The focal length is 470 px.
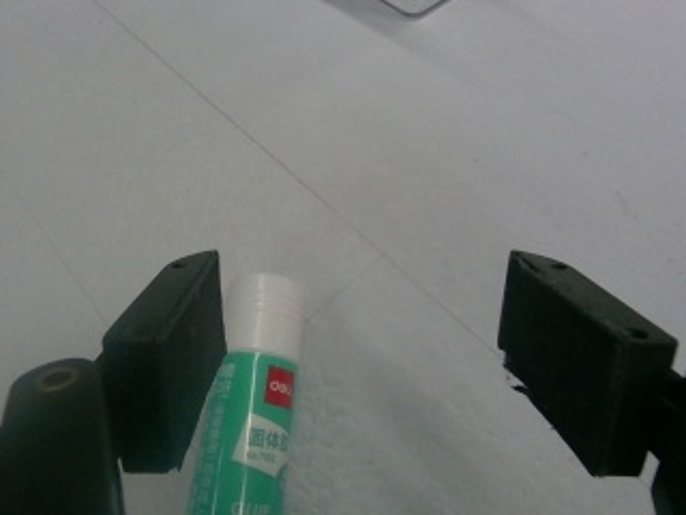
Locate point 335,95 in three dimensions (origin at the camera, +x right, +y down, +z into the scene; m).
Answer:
(-0.004, -0.074, 0.212)

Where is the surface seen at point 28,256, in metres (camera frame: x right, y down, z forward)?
(-0.122, 0.000, 0.173)

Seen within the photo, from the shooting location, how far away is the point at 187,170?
192 mm

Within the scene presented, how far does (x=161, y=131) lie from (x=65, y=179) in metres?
0.045

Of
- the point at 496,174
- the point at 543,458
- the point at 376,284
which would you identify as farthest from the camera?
the point at 496,174

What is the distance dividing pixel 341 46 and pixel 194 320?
188 mm

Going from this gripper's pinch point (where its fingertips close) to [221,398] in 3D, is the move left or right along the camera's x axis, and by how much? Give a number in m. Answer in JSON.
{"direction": "left", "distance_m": 0.036}

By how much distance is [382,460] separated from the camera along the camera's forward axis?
14.0 centimetres

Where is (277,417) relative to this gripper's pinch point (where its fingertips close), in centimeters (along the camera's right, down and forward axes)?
(-2.1, 3.4, 1.1)

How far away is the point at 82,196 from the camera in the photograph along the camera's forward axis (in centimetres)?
18.7

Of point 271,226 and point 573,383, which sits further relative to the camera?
point 271,226

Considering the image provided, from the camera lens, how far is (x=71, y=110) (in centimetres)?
21.0

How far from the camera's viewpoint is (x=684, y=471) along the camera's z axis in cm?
6.7

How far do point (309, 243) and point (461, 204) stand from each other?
6.1cm

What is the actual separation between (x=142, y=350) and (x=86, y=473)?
0.065ft

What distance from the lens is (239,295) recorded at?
5.45 inches

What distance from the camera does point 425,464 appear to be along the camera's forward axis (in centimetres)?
14.0

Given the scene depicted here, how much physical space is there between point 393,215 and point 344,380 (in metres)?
0.067

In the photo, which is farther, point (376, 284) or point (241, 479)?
point (376, 284)

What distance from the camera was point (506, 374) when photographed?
0.501 ft

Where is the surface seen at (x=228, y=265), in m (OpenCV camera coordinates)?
(-0.043, 0.003, 0.171)

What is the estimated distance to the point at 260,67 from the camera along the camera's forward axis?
222 millimetres

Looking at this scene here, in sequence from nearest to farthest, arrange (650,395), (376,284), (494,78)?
(650,395)
(376,284)
(494,78)

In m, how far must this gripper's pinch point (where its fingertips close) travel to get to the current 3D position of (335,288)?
0.054

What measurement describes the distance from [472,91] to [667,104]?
84 mm

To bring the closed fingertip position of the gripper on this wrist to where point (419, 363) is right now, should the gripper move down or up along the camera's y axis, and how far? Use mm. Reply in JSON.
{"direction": "down", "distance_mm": 26}

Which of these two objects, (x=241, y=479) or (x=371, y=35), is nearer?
(x=241, y=479)
